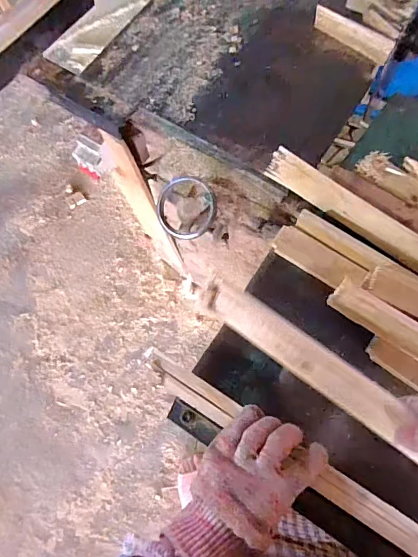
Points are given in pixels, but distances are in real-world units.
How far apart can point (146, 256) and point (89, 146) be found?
0.639m

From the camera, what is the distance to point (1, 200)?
1401 mm

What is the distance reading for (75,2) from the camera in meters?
0.688

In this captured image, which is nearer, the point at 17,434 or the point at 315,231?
the point at 315,231

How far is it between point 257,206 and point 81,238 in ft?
2.978

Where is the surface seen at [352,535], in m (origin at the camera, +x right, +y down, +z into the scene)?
(0.164, 0.295, 0.466)

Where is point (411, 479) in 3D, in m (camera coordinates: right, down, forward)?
(0.235, 0.233, 0.472)

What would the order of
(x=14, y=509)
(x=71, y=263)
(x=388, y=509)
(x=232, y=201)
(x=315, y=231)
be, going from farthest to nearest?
(x=71, y=263)
(x=14, y=509)
(x=232, y=201)
(x=315, y=231)
(x=388, y=509)

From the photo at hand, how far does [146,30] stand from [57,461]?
112.9 cm

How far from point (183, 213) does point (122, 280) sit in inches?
29.38

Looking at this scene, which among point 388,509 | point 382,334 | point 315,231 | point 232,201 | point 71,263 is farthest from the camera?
point 71,263

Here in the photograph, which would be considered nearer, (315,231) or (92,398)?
(315,231)

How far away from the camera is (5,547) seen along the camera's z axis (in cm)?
112.1

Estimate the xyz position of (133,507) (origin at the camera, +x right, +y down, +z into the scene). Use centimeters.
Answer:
(-21.6, 65.3, 115.6)

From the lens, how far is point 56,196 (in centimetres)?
141.8

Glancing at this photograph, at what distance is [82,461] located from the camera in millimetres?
1185

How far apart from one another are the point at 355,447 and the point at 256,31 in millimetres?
642

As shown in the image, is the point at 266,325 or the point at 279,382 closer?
the point at 266,325

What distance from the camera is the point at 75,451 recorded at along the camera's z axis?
119.3 cm

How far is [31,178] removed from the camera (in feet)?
4.655

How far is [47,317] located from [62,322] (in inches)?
2.04

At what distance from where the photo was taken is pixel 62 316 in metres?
1.302

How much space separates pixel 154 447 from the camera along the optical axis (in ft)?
3.919
